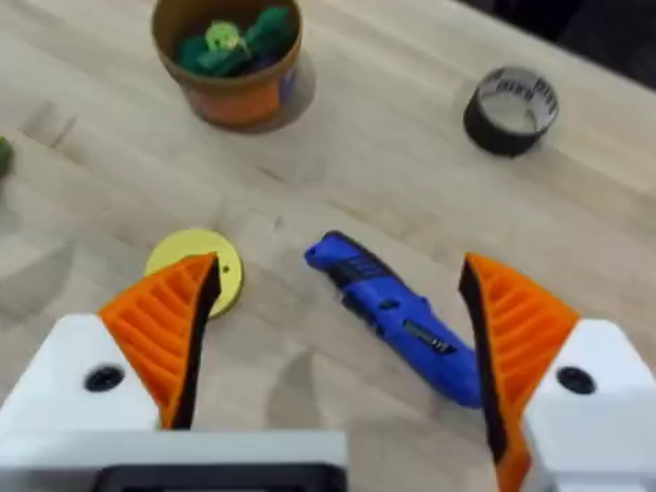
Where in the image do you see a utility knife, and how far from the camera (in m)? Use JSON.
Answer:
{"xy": [397, 316], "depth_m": 0.443}

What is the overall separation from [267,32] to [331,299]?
264mm

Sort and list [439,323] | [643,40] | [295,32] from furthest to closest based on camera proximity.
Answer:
[643,40]
[295,32]
[439,323]

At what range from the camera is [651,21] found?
1.562m

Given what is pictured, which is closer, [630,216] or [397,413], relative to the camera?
[397,413]

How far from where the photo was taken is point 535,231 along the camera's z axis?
0.520 meters

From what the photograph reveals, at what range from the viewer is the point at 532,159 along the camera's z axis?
0.547 meters

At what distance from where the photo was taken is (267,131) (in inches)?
21.20

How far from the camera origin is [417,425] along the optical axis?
17.90 inches

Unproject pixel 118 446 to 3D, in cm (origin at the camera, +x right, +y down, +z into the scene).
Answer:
(-4.2, 4.0, 10.1)

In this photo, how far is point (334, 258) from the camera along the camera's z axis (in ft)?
1.518

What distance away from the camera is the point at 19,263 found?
480mm

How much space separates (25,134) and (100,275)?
180 mm

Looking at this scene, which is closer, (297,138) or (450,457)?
(450,457)

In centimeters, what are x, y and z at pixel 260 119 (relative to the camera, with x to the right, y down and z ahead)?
(-7.2, -13.4, 52.7)

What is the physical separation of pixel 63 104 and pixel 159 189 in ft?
0.486

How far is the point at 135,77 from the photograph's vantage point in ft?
1.804

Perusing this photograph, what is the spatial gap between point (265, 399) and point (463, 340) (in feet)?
0.638
